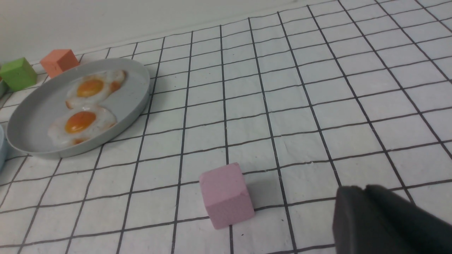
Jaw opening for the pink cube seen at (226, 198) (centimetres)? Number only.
3.4
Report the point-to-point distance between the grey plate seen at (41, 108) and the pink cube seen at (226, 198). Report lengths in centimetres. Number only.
34.1
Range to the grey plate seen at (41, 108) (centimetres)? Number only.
44.6
